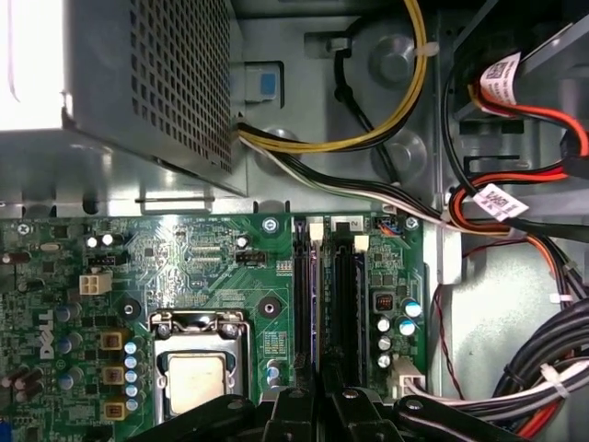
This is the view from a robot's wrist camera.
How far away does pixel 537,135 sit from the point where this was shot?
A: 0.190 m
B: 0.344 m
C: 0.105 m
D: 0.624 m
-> A
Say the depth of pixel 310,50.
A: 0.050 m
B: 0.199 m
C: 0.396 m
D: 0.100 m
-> B
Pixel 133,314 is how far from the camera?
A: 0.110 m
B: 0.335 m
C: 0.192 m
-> C
